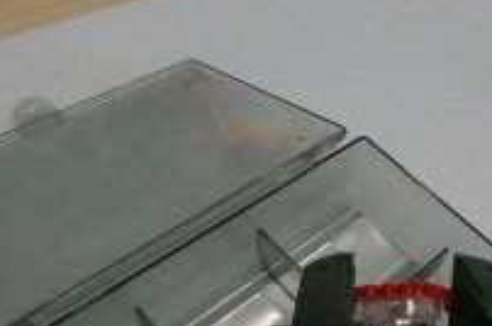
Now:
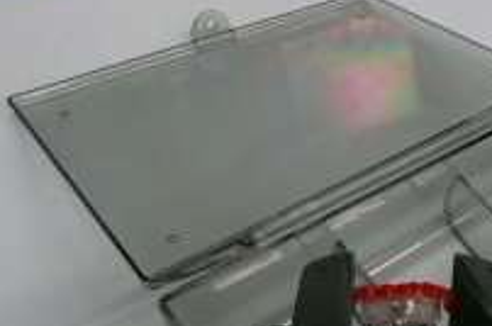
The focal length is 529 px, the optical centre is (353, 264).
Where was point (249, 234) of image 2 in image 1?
[26, 320]
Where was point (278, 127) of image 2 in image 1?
[91, 204]
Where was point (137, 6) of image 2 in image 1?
out of view
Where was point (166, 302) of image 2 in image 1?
out of view
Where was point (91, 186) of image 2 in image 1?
out of view
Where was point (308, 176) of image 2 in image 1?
[107, 250]
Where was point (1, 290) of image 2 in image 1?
out of view
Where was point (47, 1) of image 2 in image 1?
out of view
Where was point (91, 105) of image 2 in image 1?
out of view
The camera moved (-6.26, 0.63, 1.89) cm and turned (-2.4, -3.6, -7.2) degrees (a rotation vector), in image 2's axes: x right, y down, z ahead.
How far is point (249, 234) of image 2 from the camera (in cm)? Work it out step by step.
In image 1: (26, 320)
Lens distortion: small
With the camera's turn undone = (26, 320) rotated by (2.4, 3.6, 7.2) degrees = (68, 258)
Parallax in x = 68 - 249 = -181 px
Pixels from centre = 68 - 353 = -285 px
Depth = (focal length * move right - pixels from centre * move ahead) / parallax = (529 * (-6.26) - (-285) * 1.89) / (-181) = (-3311.54 - (-538.65)) / (-181) = -2772.89 / (-181) = 15.3 cm
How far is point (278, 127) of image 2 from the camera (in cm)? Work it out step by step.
In image 1: (91, 204)
Lens distortion: small
With the camera's turn undone = (91, 204) rotated by (2.4, 3.6, 7.2) degrees = (140, 154)
Parallax in x = 140 - 278 = -138 px
Pixels from centre = 140 - 353 = -213 px
Depth = (focal length * move right - pixels from centre * move ahead) / parallax = (529 * (-6.26) - (-213) * 1.89) / (-138) = (-3311.54 - (-402.57)) / (-138) = -2908.97 / (-138) = 21.1 cm
